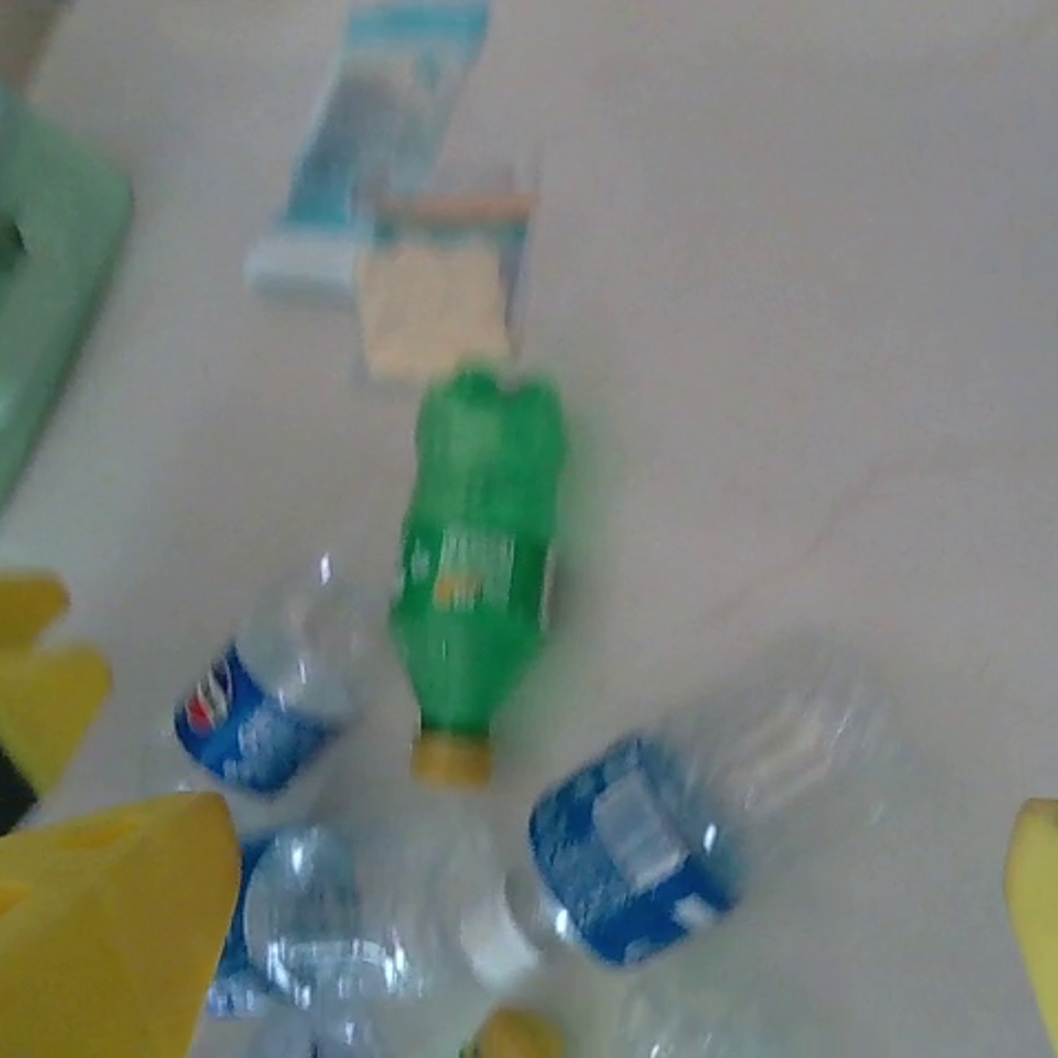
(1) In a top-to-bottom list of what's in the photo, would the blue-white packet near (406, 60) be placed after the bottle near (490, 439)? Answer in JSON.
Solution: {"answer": "no"}
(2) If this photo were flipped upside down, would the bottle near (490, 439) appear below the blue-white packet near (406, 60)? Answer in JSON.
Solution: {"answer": "no"}
